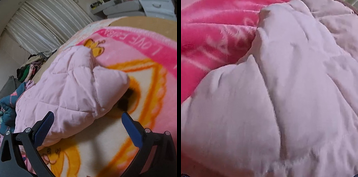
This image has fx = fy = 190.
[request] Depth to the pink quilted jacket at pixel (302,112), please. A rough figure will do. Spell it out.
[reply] Ten centimetres
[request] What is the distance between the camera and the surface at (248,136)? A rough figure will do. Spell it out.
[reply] Ten centimetres
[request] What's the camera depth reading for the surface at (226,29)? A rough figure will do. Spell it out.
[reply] Twenty-five centimetres
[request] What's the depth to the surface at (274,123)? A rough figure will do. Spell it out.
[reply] Ten centimetres
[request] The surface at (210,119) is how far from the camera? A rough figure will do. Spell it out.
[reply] Ten centimetres
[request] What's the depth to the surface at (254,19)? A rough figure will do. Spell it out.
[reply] Thirty-four centimetres
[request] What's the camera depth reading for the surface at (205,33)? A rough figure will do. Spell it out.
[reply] Twenty-two centimetres
